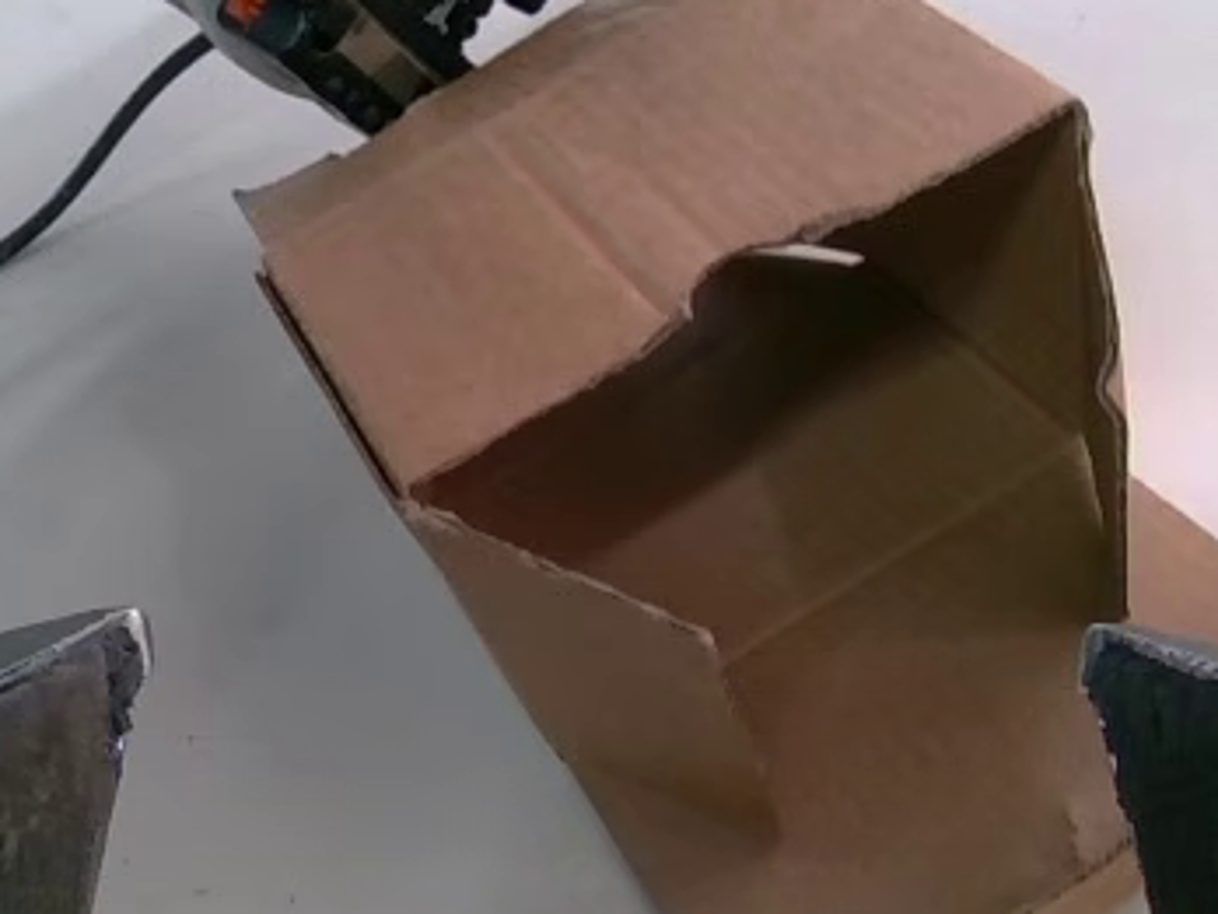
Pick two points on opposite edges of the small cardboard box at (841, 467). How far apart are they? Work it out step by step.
Actual size ≈ 15.8 cm
Opposite edges: (558, 24), (1116, 897)
Size in pixels = sqrt((1116 - 558)^2 + (897 - 24)^2) = 1036 px
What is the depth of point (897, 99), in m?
0.187
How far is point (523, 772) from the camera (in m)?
0.225
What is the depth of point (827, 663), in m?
0.215
